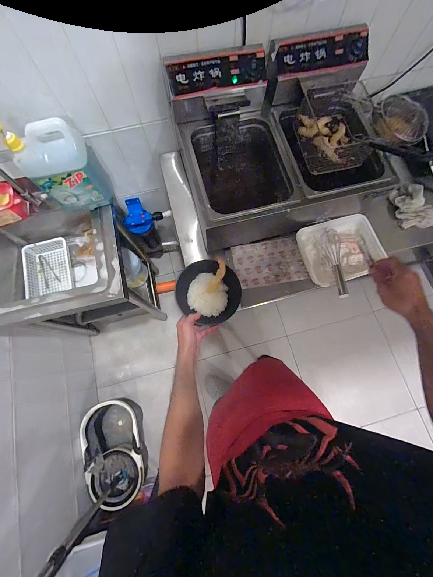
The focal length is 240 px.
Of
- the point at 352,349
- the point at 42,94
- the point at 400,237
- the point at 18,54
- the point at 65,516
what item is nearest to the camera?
the point at 18,54

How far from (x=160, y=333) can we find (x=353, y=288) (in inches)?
49.94

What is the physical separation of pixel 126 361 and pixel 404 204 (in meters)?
1.733

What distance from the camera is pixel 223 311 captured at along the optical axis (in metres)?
0.680

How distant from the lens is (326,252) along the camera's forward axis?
0.764 meters

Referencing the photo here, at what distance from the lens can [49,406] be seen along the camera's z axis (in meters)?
1.045

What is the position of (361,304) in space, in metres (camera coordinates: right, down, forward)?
(0.730, 0.083, 1.187)

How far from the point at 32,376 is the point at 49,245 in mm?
559

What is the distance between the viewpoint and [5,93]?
0.637m

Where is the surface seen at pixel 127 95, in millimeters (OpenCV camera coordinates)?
(-267, -579, 707)

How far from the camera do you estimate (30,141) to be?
0.613 meters

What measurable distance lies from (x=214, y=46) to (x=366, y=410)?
69.14 inches

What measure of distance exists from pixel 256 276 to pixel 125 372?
1316mm

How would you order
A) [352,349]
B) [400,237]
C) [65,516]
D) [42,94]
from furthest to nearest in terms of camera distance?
[352,349]
[65,516]
[400,237]
[42,94]

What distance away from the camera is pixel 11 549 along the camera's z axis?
29.63 inches

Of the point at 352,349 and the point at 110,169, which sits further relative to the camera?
the point at 352,349

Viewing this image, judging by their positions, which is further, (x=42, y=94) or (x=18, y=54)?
(x=42, y=94)

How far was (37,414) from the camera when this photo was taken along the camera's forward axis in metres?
0.971

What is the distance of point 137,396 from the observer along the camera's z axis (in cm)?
146.2

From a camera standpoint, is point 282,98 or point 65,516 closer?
point 282,98

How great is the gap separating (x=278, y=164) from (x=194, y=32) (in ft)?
1.272

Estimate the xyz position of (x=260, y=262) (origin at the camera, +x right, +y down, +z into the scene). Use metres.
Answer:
(0.146, -0.086, 0.784)

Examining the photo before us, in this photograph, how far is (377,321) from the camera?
3.883 ft
